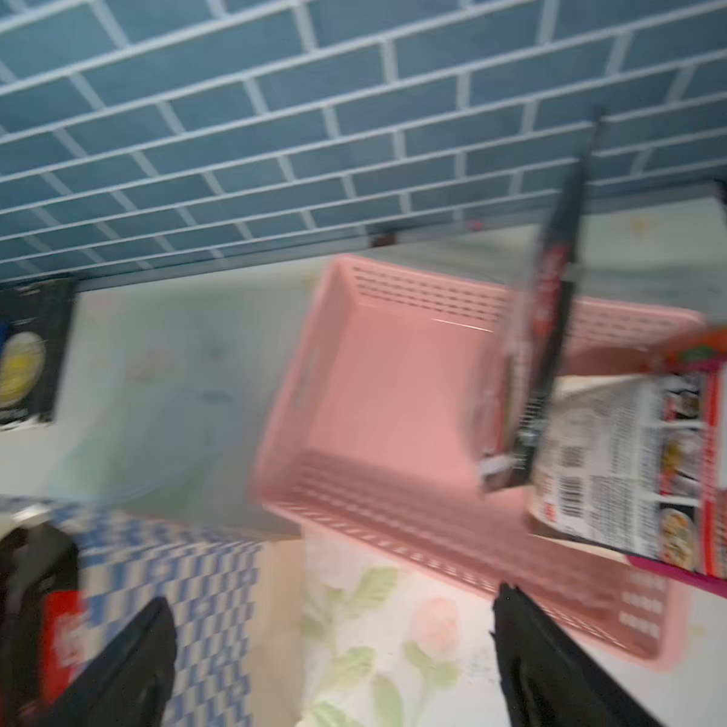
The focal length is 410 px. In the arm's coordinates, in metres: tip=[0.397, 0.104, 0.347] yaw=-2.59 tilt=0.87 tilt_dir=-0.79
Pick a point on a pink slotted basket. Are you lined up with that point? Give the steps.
Pink slotted basket: at (366, 463)
Where the gripper would land if lowered vertically: (409, 570)
Offset right in the image ≈ -0.046 m
Offset up in the image ≈ 0.097 m
Image right, in the arm's axes = (cos(yaw), sin(yaw)) = (cos(-2.59), sin(-2.59)) = (-0.852, -0.524)
Image up, in the arm's axes = (-sin(yaw), cos(yaw)) = (0.524, -0.852)
Move = offset right × image right + offset up × image up = -0.046 × (-0.852, -0.524) + 0.097 × (0.524, -0.852) = (0.090, -0.059) m
Goal = tip + move = (0.397, 0.104) + (0.090, -0.059) = (0.487, 0.045) m
Length of the move = √(0.090² + (-0.059)²) = 0.108 m
Lined up (within 0.02 m)? 0.108 ≥ 0.02, so no
